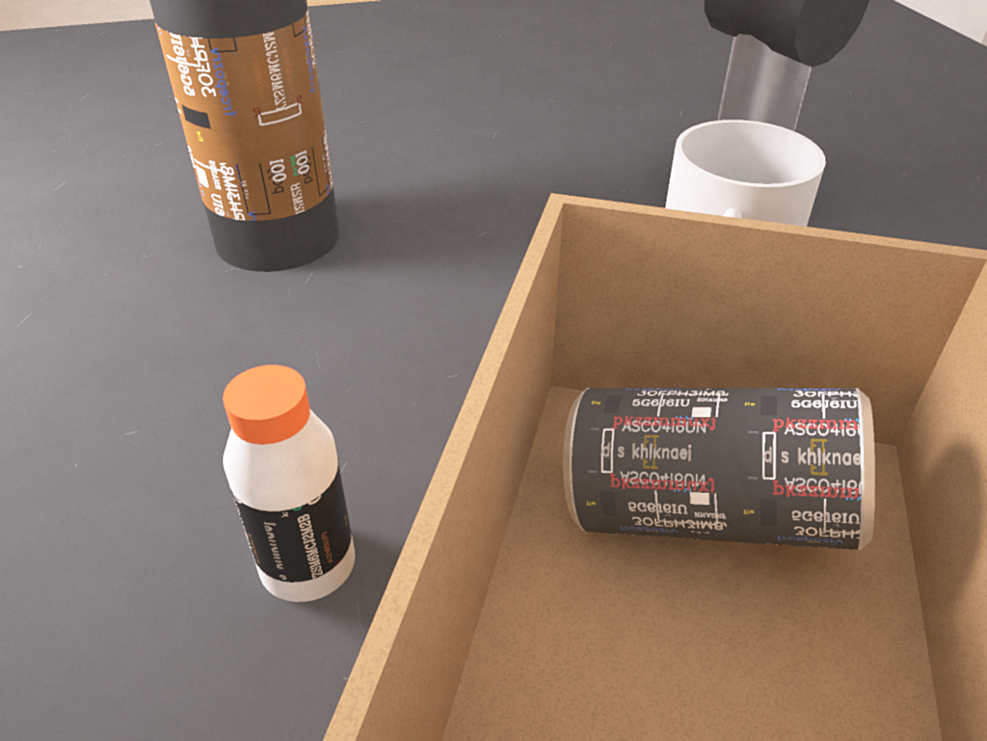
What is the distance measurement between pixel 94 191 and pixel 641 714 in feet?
1.826

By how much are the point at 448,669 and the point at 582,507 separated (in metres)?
0.090

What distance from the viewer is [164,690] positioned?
1.067ft

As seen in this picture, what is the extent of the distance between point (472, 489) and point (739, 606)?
148 millimetres

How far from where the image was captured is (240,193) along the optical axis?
50.7 centimetres

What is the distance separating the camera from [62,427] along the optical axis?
1.429ft

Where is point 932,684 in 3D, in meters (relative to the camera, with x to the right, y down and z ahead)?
(0.177, 0.127, 0.325)

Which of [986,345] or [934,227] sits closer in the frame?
[986,345]

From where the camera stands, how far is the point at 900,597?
35.5 cm

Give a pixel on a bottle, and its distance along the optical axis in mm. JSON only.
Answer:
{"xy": [286, 484], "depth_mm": 307}

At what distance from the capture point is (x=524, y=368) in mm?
351

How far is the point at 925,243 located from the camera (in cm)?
35.5

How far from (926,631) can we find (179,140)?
0.654 metres

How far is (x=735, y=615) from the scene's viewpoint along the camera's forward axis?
348mm

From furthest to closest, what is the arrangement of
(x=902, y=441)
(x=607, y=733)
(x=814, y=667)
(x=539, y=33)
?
(x=539, y=33) → (x=902, y=441) → (x=814, y=667) → (x=607, y=733)

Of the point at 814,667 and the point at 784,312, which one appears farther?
the point at 784,312

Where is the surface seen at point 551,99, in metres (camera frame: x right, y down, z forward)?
(0.055, -0.256, 0.761)

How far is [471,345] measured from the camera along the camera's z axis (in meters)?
0.488
